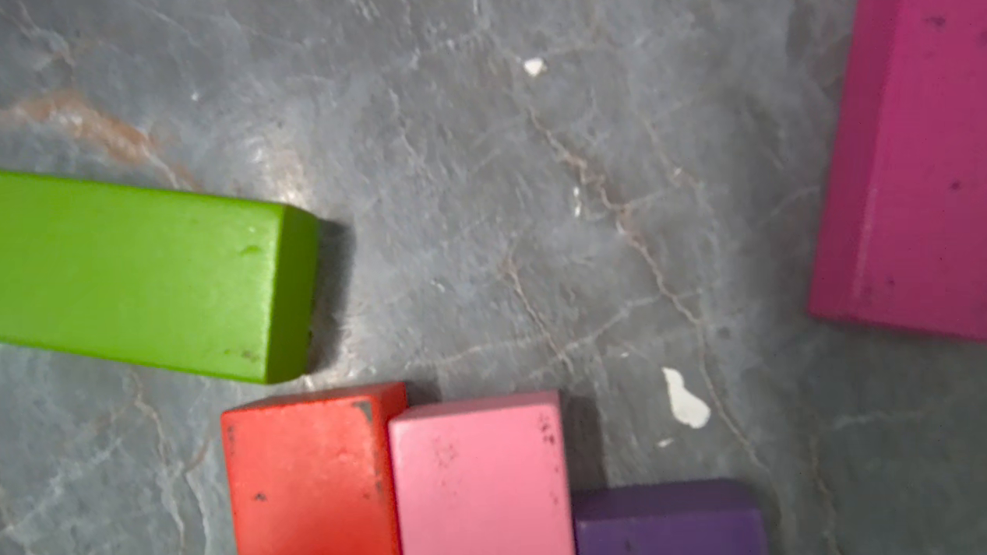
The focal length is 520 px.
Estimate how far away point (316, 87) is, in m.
0.10
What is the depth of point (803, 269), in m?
0.09
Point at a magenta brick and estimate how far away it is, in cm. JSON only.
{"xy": [954, 118], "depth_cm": 7.9}
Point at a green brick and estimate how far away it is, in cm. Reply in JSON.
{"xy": [130, 272], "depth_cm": 9.1}
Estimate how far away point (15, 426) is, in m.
0.11
